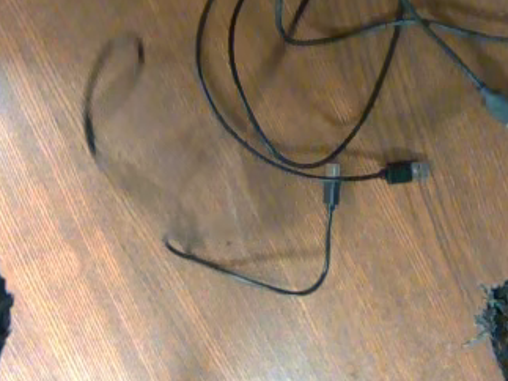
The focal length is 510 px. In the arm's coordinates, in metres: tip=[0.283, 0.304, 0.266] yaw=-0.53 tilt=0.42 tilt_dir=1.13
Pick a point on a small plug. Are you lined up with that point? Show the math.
Small plug: pixel (499, 104)
Spot straight below the gripper: (272, 151)
Offset right in the picture ≈ 0.160 m
Offset up in the picture ≈ 0.036 m
Picture right, in the arm's axes = (cos(yaw), sin(yaw)) = (cos(-0.53), sin(-0.53)) = (0.863, -0.506)
Picture up, in the arm's axes = (-sin(yaw), cos(yaw)) = (0.506, 0.863)
Move = offset right × picture right + offset up × picture up = 0.160 × (0.863, -0.506) + 0.036 × (0.506, 0.863) = (0.156, -0.050) m
Goal = tip + move = (0.283, 0.304) + (0.156, -0.050) = (0.439, 0.254) m
Distance to move = √(0.156² + (-0.050)²) = 0.164 m
Lined up (within 0.02 m)? 0.164 ≥ 0.02, so no
